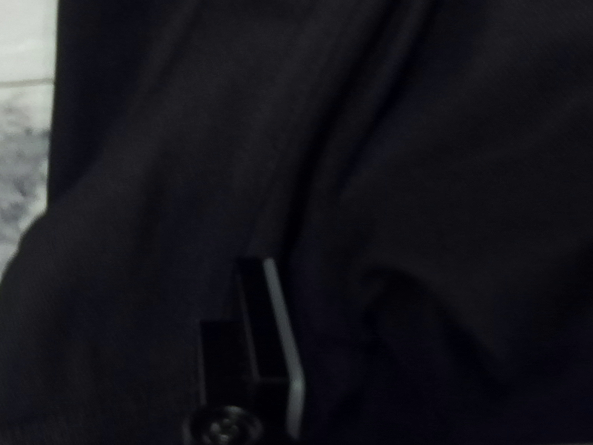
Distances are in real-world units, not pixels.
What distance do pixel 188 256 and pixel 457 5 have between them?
0.084m

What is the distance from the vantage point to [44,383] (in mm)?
166

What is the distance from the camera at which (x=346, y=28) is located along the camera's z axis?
17.9 cm

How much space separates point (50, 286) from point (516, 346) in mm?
116

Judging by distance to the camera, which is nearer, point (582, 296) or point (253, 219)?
point (253, 219)

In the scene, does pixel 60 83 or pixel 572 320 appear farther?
pixel 572 320

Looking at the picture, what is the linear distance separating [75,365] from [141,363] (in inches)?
0.60

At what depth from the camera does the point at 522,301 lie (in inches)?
7.96

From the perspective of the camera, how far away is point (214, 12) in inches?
6.98

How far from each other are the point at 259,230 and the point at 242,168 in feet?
0.048

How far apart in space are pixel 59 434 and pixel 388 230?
9.1 cm

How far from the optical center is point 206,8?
17.7 centimetres

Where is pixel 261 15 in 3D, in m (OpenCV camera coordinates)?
(-0.008, -0.046, 0.178)

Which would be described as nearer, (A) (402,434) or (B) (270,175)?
(B) (270,175)

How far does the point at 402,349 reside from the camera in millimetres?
202

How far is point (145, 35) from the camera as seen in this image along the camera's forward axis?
179mm

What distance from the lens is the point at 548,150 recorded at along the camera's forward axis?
0.201 m

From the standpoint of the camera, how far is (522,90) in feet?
0.639

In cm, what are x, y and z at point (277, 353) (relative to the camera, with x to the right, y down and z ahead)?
(-0.3, 1.9, 11.4)

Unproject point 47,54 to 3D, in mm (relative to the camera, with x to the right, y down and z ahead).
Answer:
(-58, -39, 178)

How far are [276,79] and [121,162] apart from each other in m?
0.039
